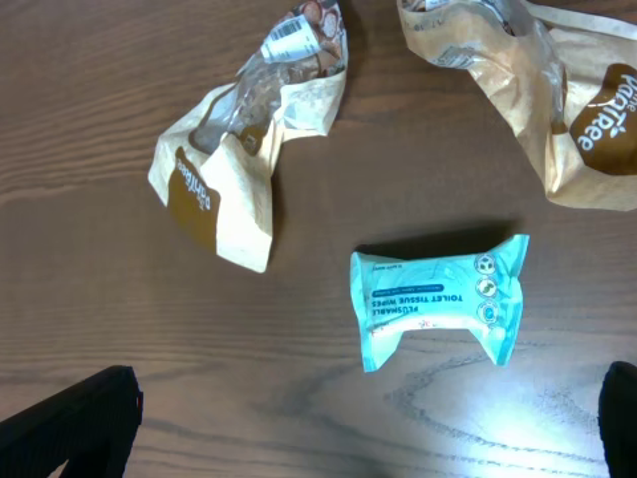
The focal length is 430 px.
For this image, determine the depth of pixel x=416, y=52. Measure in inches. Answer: Its depth is about 11.4 in.
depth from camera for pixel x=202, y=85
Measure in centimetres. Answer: Maybe 38.5 cm.
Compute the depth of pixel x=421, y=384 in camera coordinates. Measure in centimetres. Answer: Its depth is about 32.4 cm.
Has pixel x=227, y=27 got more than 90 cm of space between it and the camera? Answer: Nope.
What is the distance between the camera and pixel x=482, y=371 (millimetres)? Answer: It's 308 mm away.
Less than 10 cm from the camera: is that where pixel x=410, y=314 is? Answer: Nope.
